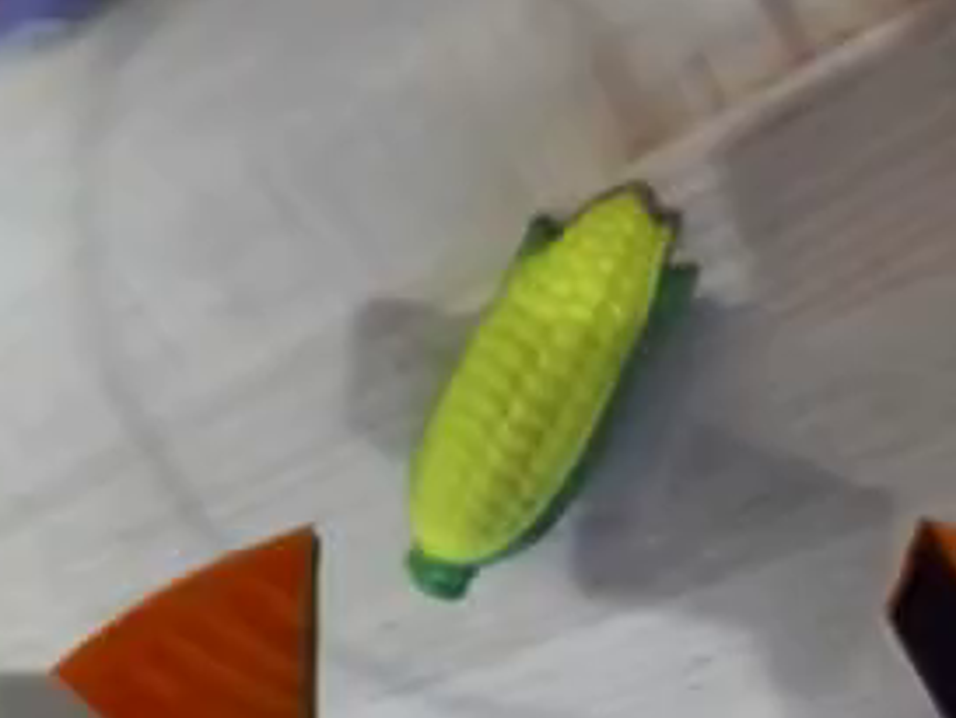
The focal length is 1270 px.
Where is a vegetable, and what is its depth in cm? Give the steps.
Pixel: (541, 387)
Edges: (420, 586), (651, 190)
Size in pixels = sqrt((651 - 420)^2 + (586 - 190)^2) = 458 px
Physical size ≈ 9.5 cm
Distance from the camera = focal length * physical size / size in pixels = 1270 * 9.5 / 458 = 26.3 cm
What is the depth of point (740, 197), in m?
0.254
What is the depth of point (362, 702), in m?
0.331
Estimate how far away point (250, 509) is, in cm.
32.1
